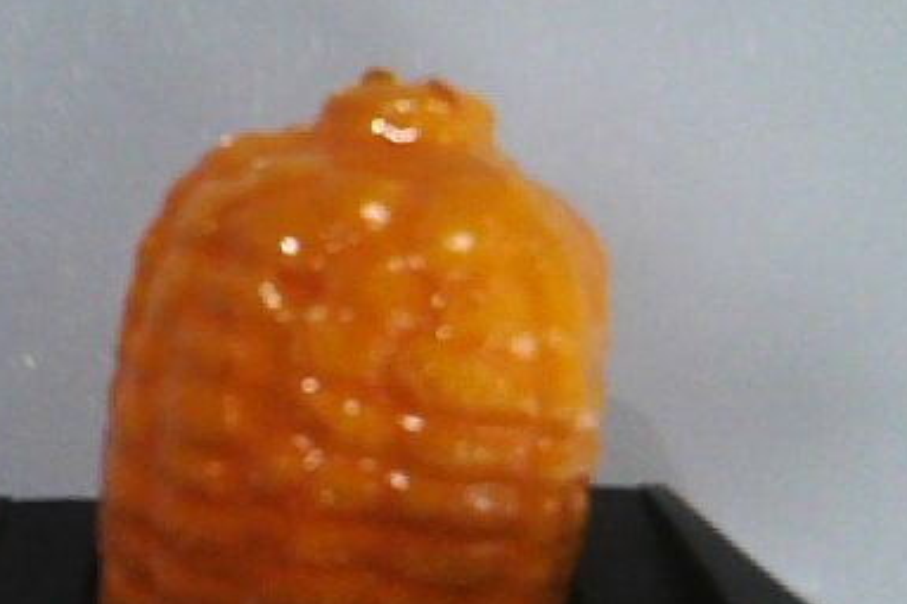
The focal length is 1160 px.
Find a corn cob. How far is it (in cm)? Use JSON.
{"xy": [358, 394], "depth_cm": 8.4}
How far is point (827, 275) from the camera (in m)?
0.149
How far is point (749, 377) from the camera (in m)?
0.151
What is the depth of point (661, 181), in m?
0.150
